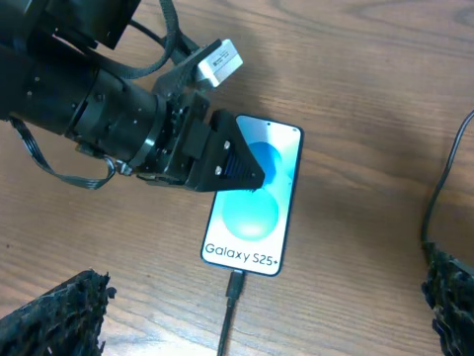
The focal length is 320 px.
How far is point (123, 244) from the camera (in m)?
0.316
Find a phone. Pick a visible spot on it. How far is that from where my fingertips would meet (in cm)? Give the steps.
Where the fingertips would meet: at (255, 294), depth ≈ 9.5 cm
Phone: at (249, 222), depth ≈ 30.6 cm
Ahead = object depth − fingertip depth = 30.6 − 9.5 = 21.1 cm
Right of the fingertips ≈ -0.6 cm
Down from the fingertips ≈ 0.8 cm
Straight-line distance = √(ahead² + right² + down²) = √(21.1² + (-0.6)² + 0.8²) = 21.1 cm
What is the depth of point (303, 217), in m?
0.318
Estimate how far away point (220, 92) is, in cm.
38.0
